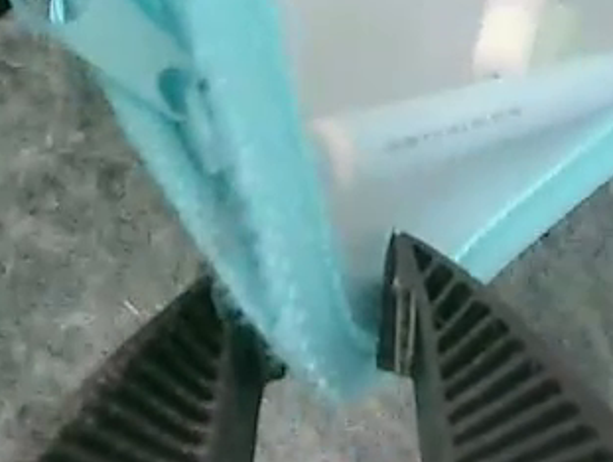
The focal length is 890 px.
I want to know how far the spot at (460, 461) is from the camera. ~9.4 centimeters
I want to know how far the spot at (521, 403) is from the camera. ~9.9 centimeters
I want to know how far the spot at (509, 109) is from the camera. ~19.4 centimeters
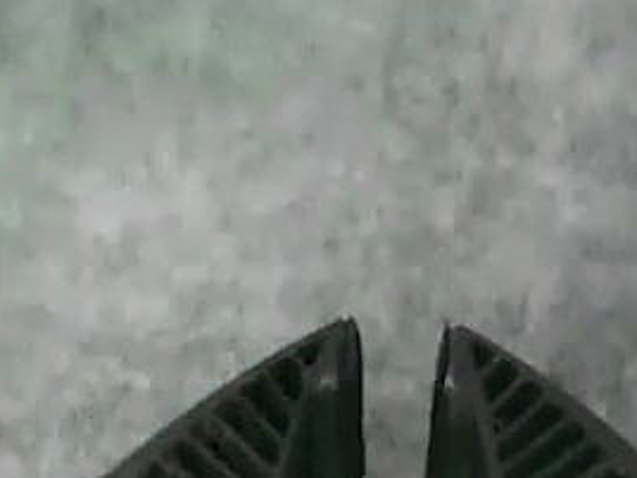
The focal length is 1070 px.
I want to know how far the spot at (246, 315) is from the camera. ~14.0 centimeters
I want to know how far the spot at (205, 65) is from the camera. ~14.3 centimeters
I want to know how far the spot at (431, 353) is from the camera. ~14.0 centimeters
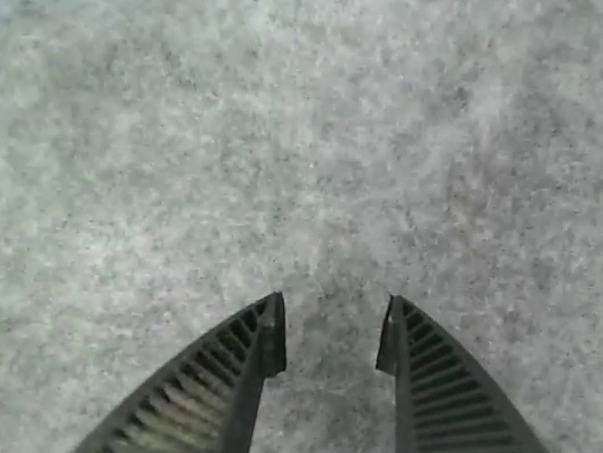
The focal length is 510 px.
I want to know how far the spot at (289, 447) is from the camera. ~13.2 centimeters
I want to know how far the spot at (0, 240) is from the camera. ~13.7 centimeters
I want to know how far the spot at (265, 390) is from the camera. ~13.4 centimeters
